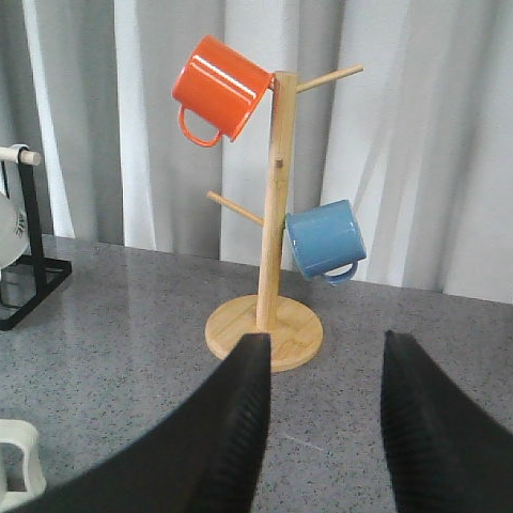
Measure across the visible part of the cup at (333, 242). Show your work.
Physical size: about 6.9 cm
Endpoints: (294, 254), (360, 235)
Size in the image = sqrt((360 - 294)^2 + (254 - 235)^2) = 69 px
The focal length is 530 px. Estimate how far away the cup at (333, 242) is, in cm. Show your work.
Depth = focal length * physical size / size in the image = 530 * 6.9 / 69 = 53.0 cm
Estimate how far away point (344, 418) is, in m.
0.504
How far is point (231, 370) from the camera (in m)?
0.093
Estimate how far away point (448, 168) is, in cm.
67.0
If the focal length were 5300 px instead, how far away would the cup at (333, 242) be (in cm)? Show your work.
Depth = focal length * physical size / size in the image = 5300 * 6.9 / 69 = 530.0 cm
